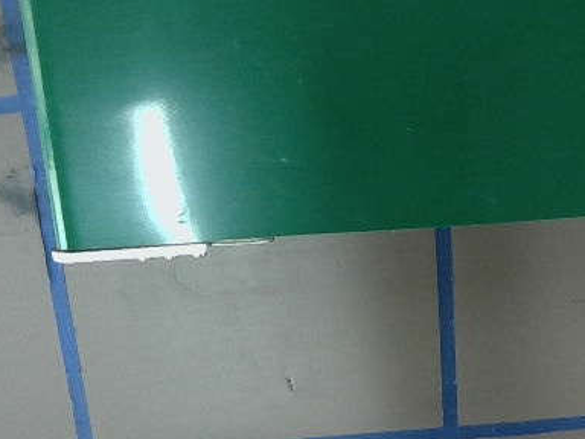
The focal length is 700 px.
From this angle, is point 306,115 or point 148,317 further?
point 148,317

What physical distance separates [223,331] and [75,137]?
162 millimetres

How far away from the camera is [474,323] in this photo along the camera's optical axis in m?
0.447

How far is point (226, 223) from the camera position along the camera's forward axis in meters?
0.362

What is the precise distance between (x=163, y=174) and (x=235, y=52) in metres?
0.071

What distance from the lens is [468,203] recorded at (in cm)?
35.6

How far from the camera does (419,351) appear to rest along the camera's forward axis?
1.486 feet

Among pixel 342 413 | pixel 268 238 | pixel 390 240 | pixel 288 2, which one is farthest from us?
pixel 342 413

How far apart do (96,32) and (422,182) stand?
17.6cm

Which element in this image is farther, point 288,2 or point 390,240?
point 390,240

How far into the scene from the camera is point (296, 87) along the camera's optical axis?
34.7 cm

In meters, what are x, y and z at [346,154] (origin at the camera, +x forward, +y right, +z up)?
(0.353, 0.027, 0.033)

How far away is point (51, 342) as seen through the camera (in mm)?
457

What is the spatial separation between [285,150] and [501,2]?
0.418 feet

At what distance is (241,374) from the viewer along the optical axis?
46.0cm

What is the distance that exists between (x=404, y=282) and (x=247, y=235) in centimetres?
12.6

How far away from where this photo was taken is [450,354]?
45.3 centimetres

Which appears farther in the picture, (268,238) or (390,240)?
(390,240)

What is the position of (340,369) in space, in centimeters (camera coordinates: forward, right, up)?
(45.7, 3.1, -9.7)

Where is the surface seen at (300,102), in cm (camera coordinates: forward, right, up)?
(34.8, 0.4, 5.8)

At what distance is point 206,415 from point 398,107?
24.5cm

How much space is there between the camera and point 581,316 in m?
0.444

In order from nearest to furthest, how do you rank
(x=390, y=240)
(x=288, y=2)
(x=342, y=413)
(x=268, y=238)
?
(x=288, y=2) < (x=268, y=238) < (x=390, y=240) < (x=342, y=413)
